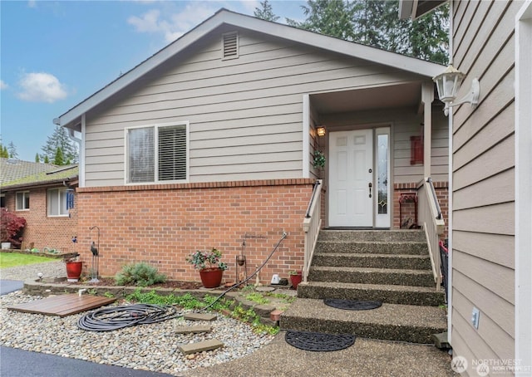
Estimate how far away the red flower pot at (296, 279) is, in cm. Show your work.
Endpoints: (295, 271), (295, 289)
Actual span ≈ 28.5 cm
Span in pixels = 289 − 271 = 18 px
Focal length ≈ 320 px
Distance = focal length × actual span ÷ span in pixels = 320 × 28.5 ÷ 18 = 506.7 cm
